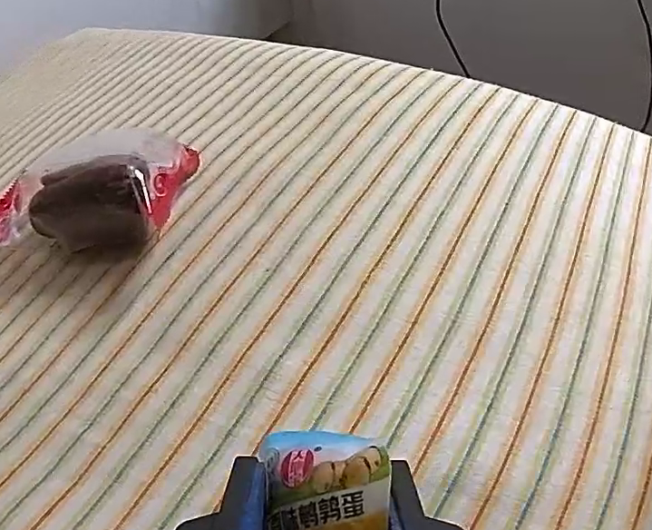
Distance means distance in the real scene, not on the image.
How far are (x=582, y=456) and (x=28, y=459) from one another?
0.488 feet

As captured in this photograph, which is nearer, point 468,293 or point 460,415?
point 460,415

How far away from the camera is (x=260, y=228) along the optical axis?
0.622ft

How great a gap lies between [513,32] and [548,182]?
37.4 cm

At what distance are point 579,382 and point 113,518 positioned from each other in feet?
0.419

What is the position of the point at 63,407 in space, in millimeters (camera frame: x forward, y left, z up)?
(145, 76, -39)

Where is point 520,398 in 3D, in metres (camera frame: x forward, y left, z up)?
(0.138, -0.051, -0.034)

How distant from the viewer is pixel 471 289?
0.164 meters

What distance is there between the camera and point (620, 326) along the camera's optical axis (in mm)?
151

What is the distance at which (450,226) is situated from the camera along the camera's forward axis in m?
0.184

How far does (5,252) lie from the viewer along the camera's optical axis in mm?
194

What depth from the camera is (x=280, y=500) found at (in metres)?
0.103

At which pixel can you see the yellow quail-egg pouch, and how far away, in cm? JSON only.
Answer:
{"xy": [325, 529], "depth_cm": 9.8}

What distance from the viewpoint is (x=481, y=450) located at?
128 mm

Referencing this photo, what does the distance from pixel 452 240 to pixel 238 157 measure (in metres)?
0.094

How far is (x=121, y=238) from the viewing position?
18.2cm

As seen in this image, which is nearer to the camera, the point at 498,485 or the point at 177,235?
the point at 498,485
